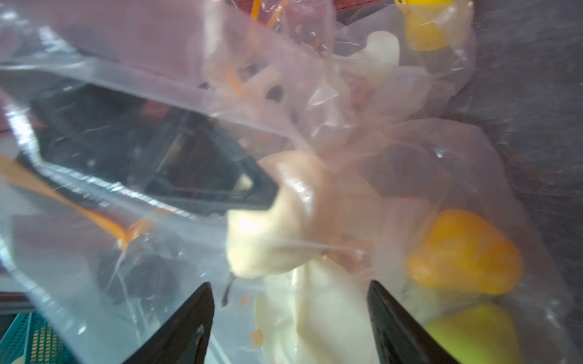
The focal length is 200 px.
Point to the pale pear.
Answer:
(268, 239)

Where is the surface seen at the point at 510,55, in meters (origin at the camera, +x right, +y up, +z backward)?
(0.298, 0.155, -0.273)

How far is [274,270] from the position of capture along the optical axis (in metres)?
0.13

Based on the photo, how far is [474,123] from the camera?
0.872ft

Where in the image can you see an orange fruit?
(464, 252)

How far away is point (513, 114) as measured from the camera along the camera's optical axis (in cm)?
24.8

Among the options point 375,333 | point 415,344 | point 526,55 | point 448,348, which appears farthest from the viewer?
point 526,55

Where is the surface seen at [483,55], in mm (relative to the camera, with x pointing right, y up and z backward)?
(279, 164, -291)

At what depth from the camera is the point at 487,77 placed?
27.8cm

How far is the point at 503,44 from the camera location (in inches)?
11.11

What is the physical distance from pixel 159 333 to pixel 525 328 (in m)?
0.30

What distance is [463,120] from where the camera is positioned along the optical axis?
0.27 metres

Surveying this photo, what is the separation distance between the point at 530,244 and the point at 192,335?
30.7cm

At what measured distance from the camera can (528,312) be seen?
0.623ft

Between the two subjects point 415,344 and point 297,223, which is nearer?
point 415,344

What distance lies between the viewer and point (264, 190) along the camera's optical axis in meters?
0.13

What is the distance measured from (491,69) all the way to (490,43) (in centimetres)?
4.6

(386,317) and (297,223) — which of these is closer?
(386,317)
